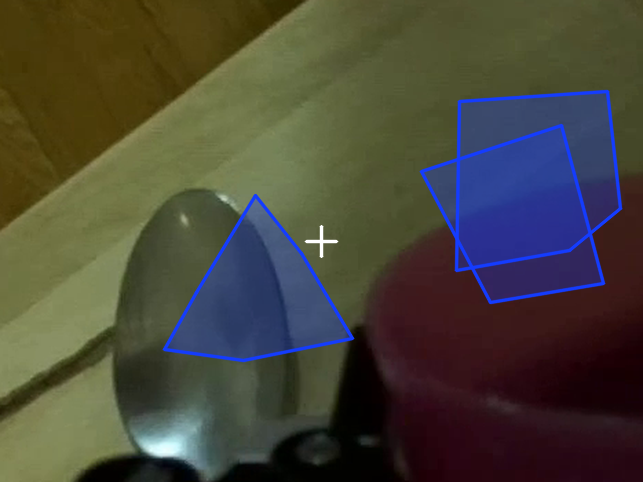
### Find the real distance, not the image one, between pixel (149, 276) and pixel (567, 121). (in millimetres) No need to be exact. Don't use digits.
Ninety-five millimetres

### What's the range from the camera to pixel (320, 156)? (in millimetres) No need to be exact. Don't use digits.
Two hundred thirty-two millimetres

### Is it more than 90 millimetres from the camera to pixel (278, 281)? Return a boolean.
True

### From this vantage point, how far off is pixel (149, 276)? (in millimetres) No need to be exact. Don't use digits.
Two hundred eighteen millimetres

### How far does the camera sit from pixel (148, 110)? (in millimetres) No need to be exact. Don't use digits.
One thousand two hundred seventy-six millimetres

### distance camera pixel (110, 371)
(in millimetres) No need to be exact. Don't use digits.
Two hundred thirty-seven millimetres

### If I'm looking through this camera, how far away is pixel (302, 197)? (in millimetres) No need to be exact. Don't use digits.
Two hundred thirty-one millimetres

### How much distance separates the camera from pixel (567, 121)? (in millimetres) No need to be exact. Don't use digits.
Two hundred fifteen millimetres

